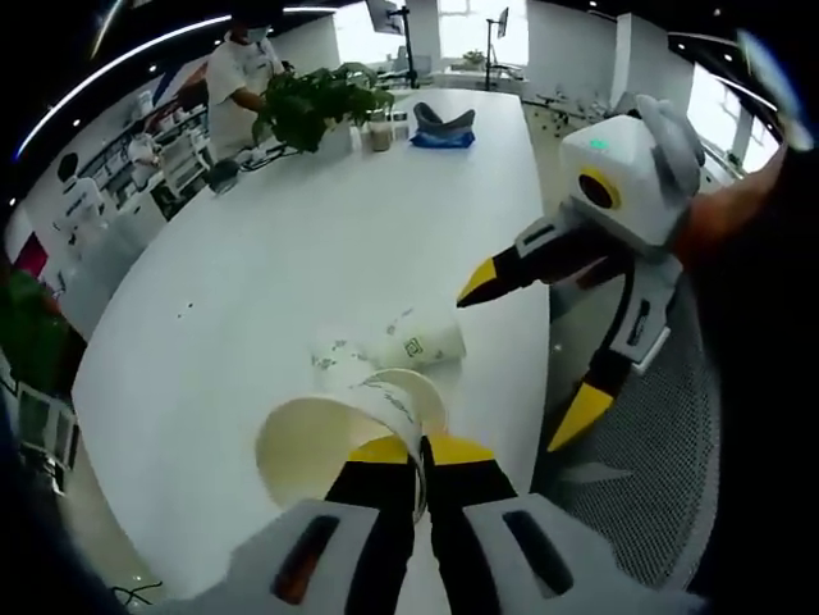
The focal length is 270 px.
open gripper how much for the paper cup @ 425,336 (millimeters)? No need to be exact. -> 60 millimetres
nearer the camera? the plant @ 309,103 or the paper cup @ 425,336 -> I'd say the paper cup.
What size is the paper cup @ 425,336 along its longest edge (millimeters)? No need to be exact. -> About 91 millimetres.
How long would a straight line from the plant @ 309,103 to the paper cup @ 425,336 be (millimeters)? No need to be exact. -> I'd say 621 millimetres.
